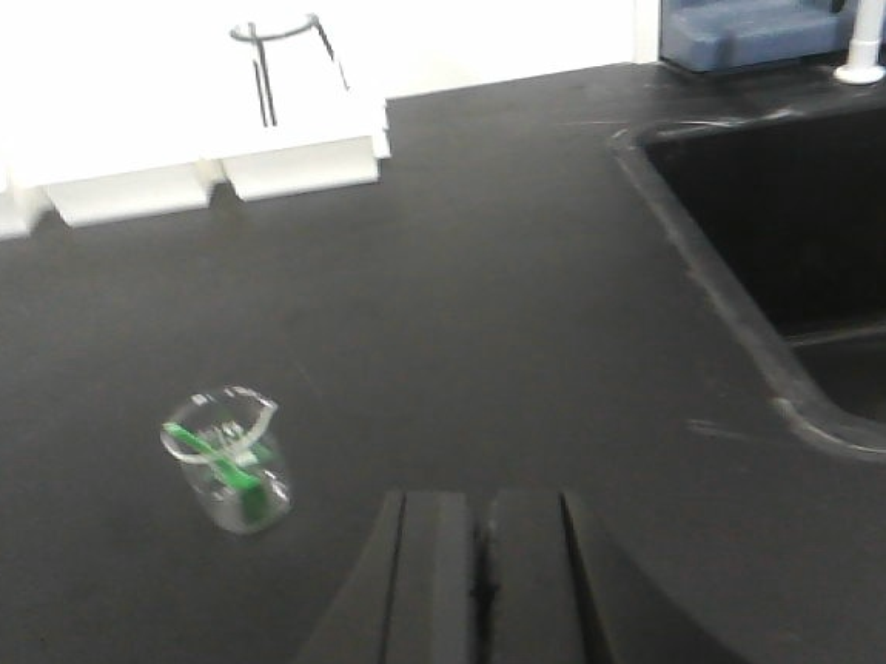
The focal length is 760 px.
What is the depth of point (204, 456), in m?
0.356
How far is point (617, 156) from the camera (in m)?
0.689
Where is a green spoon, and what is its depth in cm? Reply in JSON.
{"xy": [222, 459], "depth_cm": 36.3}
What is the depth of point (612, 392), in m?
0.444
